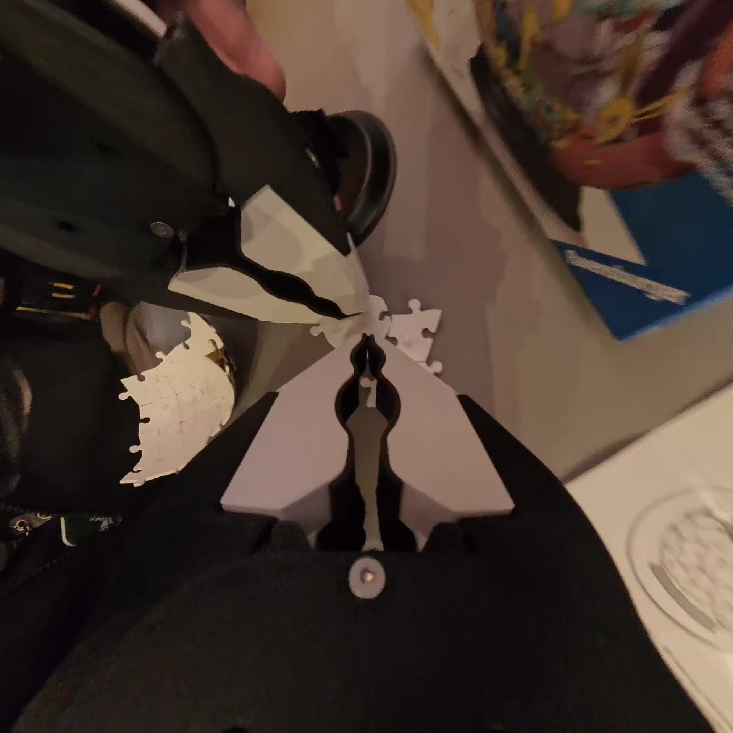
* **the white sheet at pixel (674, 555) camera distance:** 0.110 metres
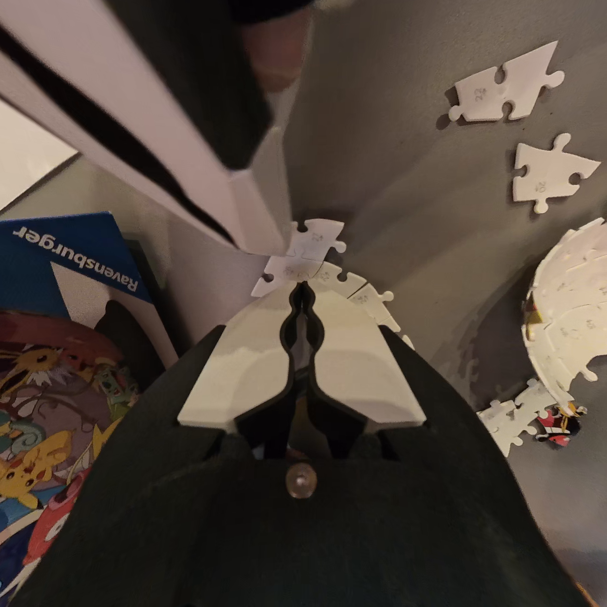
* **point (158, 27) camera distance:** 0.027 metres
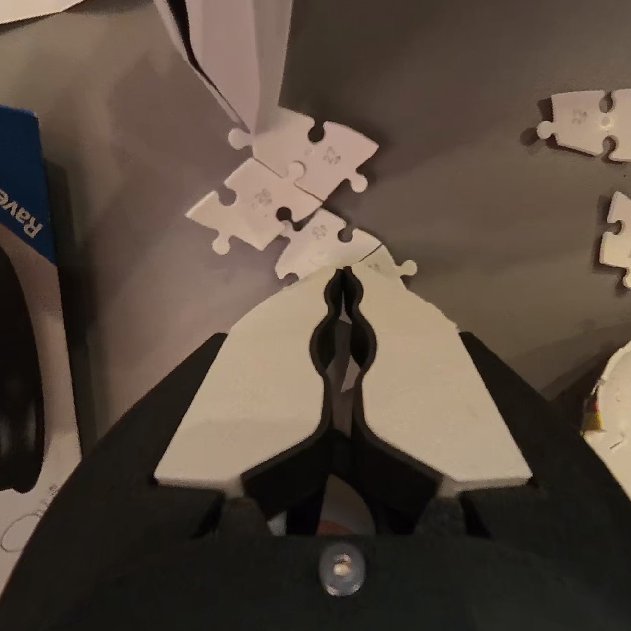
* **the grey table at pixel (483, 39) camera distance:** 0.122 metres
